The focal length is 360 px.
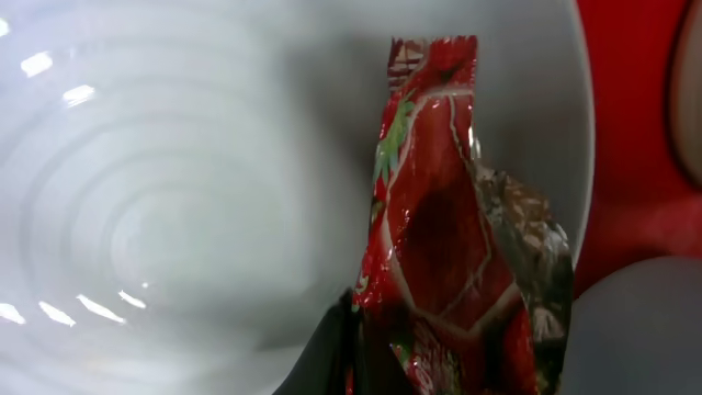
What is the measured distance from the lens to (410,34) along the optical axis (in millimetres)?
83

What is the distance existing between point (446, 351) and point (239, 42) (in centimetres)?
8.1

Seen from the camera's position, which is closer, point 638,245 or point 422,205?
point 422,205

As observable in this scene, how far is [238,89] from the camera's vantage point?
0.076 metres

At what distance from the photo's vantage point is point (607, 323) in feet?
0.357

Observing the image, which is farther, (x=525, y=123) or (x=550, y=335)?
(x=525, y=123)

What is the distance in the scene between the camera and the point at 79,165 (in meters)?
0.072

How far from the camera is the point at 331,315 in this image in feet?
0.277

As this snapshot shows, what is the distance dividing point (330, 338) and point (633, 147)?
0.367ft

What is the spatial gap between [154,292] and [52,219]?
2.6 cm

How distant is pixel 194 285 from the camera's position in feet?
0.286

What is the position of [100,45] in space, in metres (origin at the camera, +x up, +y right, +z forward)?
(0.029, -0.048, 0.067)

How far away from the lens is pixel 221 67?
0.241ft

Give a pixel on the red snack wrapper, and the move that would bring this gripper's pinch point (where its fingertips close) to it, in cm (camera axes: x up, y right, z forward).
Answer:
(450, 241), offset (2.4, 2.3, -1.5)

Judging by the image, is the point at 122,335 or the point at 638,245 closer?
the point at 122,335

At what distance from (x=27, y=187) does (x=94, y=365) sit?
4.6cm

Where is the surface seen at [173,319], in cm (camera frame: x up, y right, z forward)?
(-3.0, -4.4, 8.9)

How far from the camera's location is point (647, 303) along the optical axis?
0.107 meters
